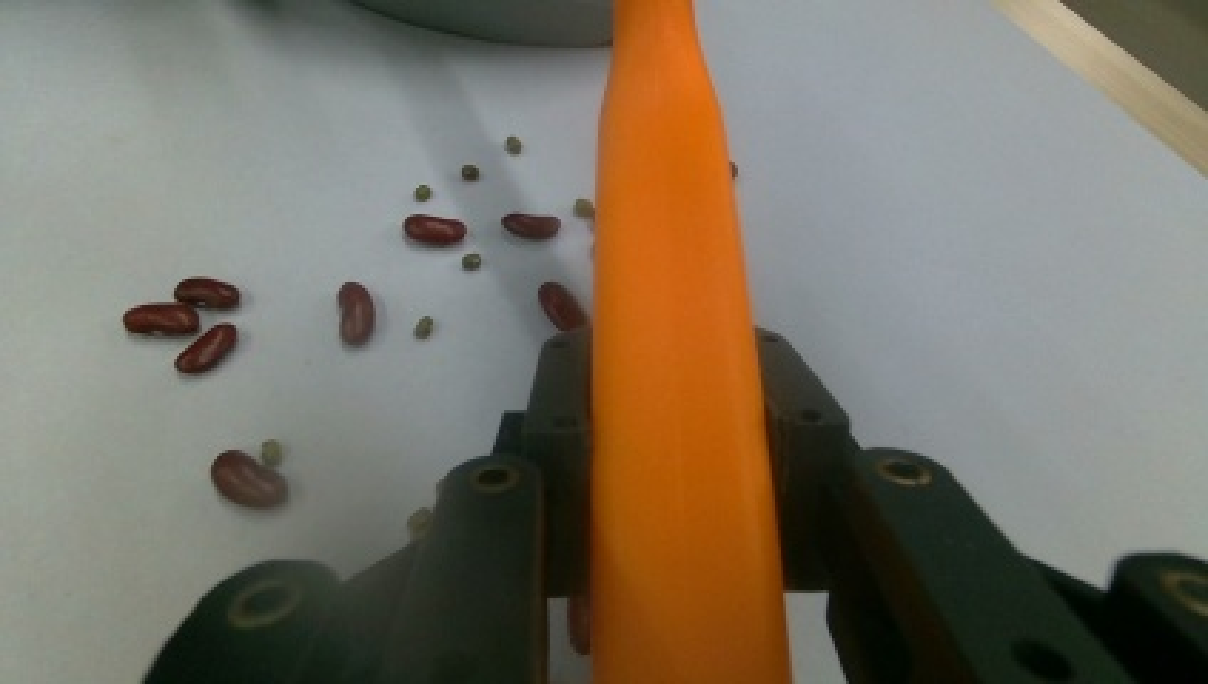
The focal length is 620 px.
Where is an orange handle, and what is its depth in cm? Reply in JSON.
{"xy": [685, 548], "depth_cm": 6.9}
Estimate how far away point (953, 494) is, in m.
0.066
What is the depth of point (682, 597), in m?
0.067
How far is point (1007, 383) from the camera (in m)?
0.174
